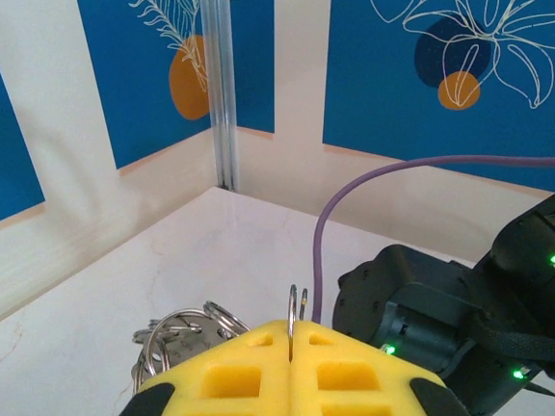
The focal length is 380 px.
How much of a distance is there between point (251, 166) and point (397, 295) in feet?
2.311

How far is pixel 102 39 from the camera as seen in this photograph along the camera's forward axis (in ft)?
1.851

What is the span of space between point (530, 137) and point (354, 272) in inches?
19.00

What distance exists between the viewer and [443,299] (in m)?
0.194

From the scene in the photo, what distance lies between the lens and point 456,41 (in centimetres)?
55.7

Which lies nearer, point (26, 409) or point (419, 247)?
point (26, 409)

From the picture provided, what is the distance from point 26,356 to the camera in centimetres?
47.7

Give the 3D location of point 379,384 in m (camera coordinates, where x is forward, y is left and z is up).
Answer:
(0.065, -0.017, -0.030)

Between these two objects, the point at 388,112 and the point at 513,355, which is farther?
the point at 388,112

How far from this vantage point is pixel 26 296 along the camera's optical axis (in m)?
0.565

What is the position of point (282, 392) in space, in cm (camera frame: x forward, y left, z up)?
(6.2, -0.1, -3.0)

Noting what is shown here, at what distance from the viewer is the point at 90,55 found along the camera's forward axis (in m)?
0.553

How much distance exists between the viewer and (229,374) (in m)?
0.073

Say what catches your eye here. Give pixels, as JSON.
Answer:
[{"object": "keyring", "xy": [293, 301]}]

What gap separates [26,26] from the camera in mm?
473

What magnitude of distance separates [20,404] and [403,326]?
1.448 feet

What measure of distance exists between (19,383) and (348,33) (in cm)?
67.8

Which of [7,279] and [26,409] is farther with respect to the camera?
[7,279]
